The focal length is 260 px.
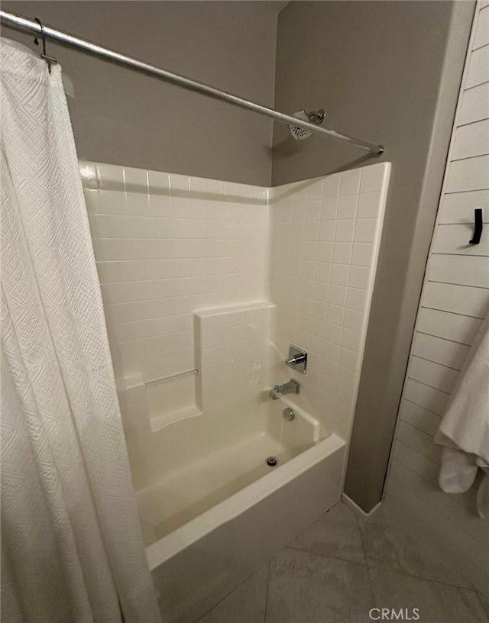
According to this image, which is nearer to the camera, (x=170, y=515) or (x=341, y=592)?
(x=341, y=592)

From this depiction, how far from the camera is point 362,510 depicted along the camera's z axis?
130 centimetres

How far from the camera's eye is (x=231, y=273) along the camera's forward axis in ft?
4.76

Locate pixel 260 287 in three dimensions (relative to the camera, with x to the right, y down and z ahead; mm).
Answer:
(102, -149, 1579)

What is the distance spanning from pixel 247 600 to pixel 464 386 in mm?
1154

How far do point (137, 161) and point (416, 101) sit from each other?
1.07 meters

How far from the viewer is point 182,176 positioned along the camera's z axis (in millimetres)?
1210

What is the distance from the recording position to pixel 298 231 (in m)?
1.34

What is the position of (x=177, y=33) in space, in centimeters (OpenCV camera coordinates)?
(-29, -119, 109)

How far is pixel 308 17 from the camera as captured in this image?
3.84 ft

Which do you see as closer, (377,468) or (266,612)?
(266,612)

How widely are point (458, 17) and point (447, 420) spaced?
1.28 metres

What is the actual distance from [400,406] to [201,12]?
1962 mm

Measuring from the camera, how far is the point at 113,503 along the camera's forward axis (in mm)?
646

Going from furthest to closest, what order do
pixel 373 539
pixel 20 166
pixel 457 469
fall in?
pixel 373 539
pixel 457 469
pixel 20 166

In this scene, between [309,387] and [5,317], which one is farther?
[309,387]

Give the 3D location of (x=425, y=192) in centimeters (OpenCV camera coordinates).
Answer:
(63, -41, 88)

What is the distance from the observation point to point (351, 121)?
1051 mm

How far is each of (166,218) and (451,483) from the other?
5.29 feet

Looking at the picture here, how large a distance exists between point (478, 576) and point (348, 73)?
2092 millimetres

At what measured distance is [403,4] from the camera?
0.86 meters

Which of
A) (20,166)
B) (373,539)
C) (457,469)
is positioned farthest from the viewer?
(373,539)

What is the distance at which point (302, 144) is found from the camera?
1264 millimetres
